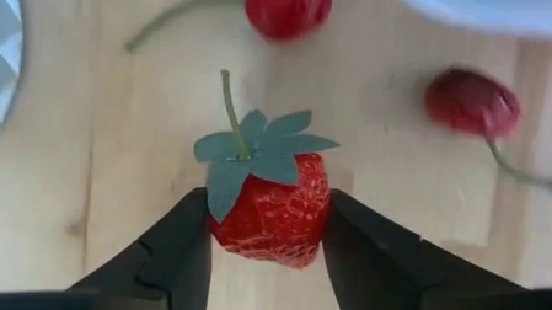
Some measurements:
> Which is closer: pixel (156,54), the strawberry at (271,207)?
strawberry at (271,207)
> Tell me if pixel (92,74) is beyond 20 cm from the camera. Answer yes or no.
No
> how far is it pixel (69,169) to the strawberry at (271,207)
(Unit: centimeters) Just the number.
8.1
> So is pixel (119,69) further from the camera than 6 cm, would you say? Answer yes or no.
Yes
